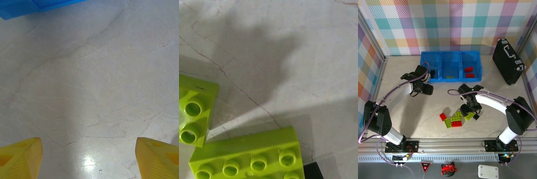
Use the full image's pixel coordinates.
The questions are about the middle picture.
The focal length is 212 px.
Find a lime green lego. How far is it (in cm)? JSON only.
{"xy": [246, 171], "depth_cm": 12.3}
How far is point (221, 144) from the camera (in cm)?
13.0
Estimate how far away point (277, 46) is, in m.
0.111
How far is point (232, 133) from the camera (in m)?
0.133
